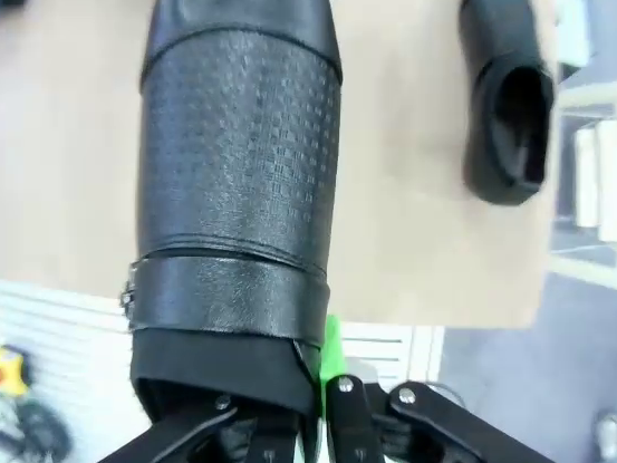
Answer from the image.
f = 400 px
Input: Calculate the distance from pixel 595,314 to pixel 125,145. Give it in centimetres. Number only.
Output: 162.1
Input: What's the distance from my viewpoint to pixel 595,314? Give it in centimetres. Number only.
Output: 127.0
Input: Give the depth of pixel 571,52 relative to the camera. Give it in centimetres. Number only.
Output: 75.2
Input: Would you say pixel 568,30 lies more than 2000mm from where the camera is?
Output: no
